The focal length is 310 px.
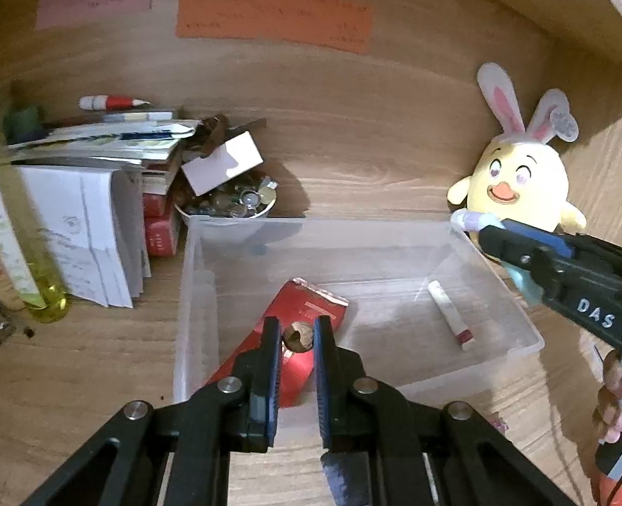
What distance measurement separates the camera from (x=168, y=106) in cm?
28.2

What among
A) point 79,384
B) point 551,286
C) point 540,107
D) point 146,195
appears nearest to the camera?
point 551,286

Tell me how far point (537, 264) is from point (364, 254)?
176 millimetres

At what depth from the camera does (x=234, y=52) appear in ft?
0.867

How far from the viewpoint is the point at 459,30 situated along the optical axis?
28.1cm

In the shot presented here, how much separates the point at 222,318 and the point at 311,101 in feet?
0.821

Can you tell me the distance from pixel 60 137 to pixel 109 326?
171 mm

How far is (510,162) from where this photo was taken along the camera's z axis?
12.73 inches

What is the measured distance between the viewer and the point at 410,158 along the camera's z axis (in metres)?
0.397

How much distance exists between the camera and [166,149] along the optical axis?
0.198 metres

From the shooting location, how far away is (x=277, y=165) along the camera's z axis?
14.25 inches

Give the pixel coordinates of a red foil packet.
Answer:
(299, 316)

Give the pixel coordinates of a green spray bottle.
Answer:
(4, 205)

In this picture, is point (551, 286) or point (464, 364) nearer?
point (551, 286)

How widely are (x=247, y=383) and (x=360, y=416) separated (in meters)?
0.032

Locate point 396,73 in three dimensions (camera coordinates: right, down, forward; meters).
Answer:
(0.105, -0.214, 0.314)

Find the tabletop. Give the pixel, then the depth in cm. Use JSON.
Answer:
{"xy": [64, 376], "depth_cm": 17.2}

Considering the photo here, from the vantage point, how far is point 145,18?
211mm

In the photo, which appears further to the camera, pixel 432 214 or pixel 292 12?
pixel 432 214

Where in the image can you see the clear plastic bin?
(489, 276)

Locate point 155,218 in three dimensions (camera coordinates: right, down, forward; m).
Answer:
(-0.144, -0.031, 0.258)
